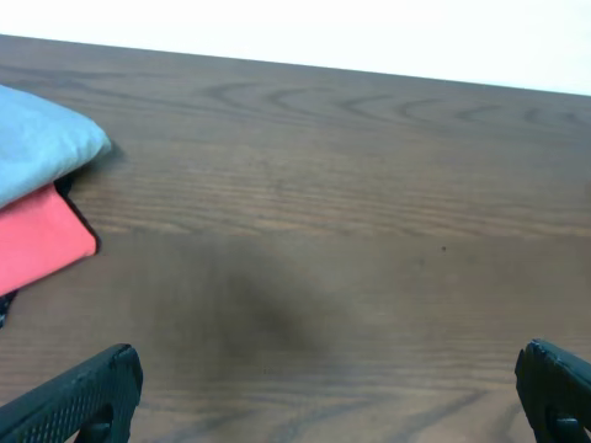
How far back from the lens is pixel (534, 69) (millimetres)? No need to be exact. 684mm
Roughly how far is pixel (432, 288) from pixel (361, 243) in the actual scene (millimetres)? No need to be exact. 94mm
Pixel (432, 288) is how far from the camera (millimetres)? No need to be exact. 428mm
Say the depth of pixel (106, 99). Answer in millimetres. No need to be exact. 560mm
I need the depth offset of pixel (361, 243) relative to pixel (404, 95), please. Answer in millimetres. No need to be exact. -195mm
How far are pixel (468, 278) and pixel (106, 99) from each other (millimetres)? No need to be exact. 520mm
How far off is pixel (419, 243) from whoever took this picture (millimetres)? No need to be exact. 465mm
